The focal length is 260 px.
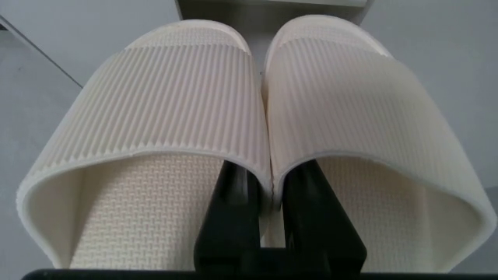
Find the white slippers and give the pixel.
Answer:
(171,109)

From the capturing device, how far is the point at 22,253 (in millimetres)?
596

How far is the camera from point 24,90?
2.433 ft

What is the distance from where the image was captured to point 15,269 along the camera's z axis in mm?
589

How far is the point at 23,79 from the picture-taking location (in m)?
0.753

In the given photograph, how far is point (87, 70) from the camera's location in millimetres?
447

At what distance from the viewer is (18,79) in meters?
0.752

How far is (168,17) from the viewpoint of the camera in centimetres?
32.6
